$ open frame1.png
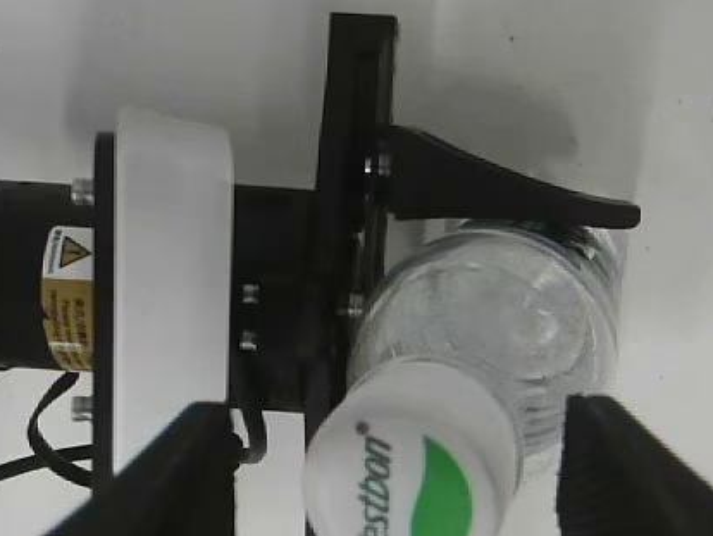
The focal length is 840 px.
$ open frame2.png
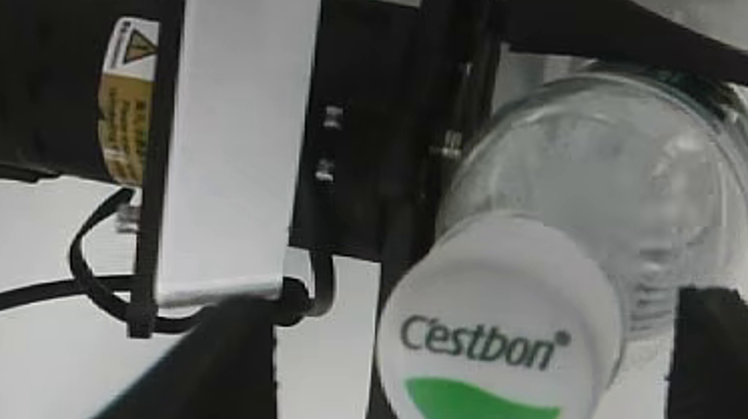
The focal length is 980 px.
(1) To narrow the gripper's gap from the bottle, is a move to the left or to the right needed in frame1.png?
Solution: Right.
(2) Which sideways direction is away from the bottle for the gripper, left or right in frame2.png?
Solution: Left.
